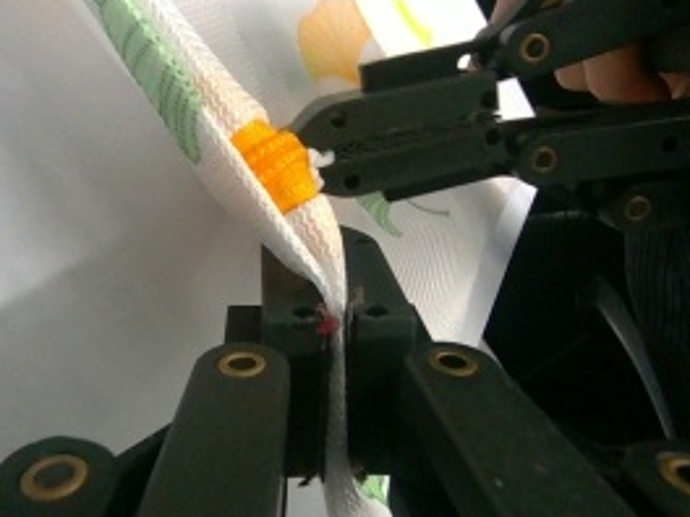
From the lens, point (x=479, y=400) is about 7 cm away.
Point (x=385, y=301) and point (x=273, y=330) sit about 2 cm from each other.
Relative to the camera, point (x=273, y=330) sits at a depth of 8 cm.
